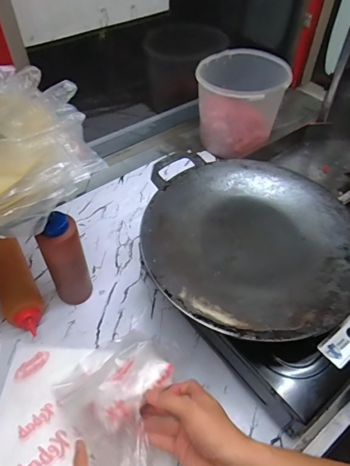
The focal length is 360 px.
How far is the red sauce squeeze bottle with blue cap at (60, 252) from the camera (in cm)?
56.2
